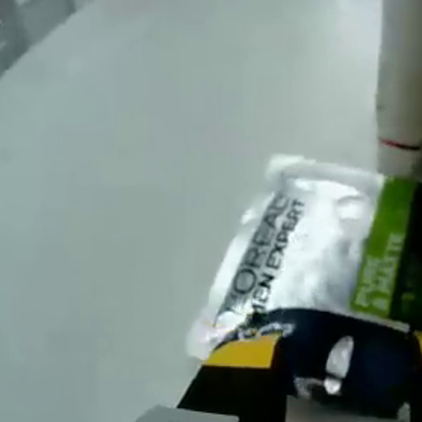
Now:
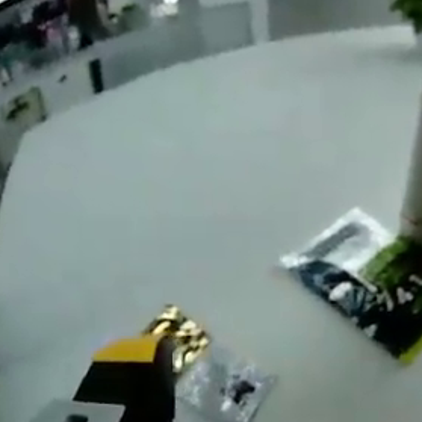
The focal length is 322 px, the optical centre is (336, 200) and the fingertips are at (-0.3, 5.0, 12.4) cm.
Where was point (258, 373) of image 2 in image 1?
out of view
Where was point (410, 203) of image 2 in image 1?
[401, 114]
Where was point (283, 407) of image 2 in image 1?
out of view
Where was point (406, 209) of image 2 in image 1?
[389, 128]
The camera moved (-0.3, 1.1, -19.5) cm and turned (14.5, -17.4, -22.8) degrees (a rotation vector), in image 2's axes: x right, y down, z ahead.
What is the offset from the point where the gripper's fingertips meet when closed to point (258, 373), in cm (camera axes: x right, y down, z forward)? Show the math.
In image 1: out of view, so can't triangulate
Depth ≈ 22.6 cm
Right of the camera ≈ -6.3 cm
Down from the camera ≈ 13.9 cm
Offset = (right, down, depth) - fingertips = (-6.3, 13.9, 22.6) - (-0.3, 5.0, 12.4) = (-6.0, 8.9, 10.2) cm
Between the fingers? no
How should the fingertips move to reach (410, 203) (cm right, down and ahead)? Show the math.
In image 1: (401, 114)
Lens distortion: small
With the camera's turn undone = (401, 114) rotated by (-14.5, 17.4, 22.8) degrees = (524, 246)
Shift in x = 524 - 410 = 114 px
Pixels from centre = 524 - 336 = 188 px
Depth = (focal length · move right - pixels from centre · move ahead) / shift = (322 · (-0.3) - 188 · (-19.5)) / 114 = (-96.6 - (-3666)) / 114 = 3569.4 / 114 = 31.3 cm
Right of the camera = (x - centre x) · depth / focal length = (410 - 336) · 31.3 / 322 = 7.2 cm
Down from the camera = (y - centre y) · depth / focal length = (203 - 200) · 31.3 / 322 = 0.3 cm
Offset = (right, down, depth) - fingertips = (7.2, 0.3, 31.3) - (-0.3, 5.0, 12.4) = (7.5, -4.7, 18.9) cm
Between the fingers? no
